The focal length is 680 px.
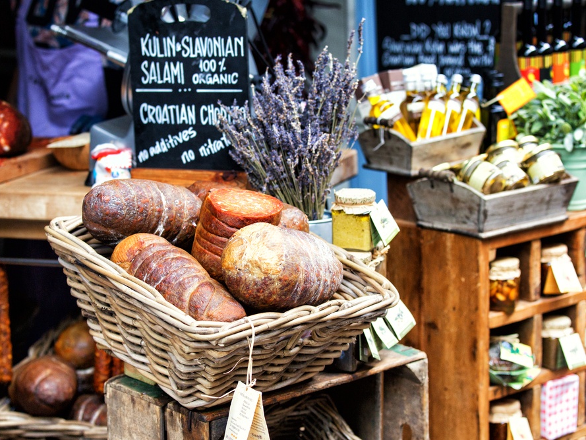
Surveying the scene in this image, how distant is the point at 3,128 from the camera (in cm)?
245

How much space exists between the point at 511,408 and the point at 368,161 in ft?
2.85

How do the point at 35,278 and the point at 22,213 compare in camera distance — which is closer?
the point at 22,213

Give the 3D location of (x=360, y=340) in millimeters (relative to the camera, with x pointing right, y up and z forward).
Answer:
(142, -254, 1431)

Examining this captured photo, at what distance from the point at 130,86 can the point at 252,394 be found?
1226mm

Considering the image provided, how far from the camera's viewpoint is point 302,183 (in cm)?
159

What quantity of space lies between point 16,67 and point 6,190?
1.69m

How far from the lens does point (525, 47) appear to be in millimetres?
2357

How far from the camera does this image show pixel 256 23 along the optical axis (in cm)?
216

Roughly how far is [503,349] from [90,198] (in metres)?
1.27

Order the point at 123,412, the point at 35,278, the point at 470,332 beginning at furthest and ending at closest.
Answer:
the point at 35,278, the point at 470,332, the point at 123,412

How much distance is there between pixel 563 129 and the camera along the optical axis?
211 cm

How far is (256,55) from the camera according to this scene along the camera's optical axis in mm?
2230

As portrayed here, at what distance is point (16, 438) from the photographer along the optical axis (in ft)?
6.98

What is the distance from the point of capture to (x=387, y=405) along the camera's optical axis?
5.28 feet

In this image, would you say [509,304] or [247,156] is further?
[509,304]

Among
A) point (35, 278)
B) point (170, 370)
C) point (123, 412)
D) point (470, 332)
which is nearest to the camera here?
point (170, 370)

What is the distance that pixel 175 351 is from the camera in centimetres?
110

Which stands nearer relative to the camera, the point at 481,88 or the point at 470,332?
the point at 470,332

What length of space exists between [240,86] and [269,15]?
7.09ft

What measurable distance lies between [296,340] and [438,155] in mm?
1049

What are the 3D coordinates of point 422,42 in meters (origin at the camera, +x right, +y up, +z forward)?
(0.65, 0.89, 3.40)

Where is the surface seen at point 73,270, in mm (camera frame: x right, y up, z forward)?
(-427, -97, 1321)
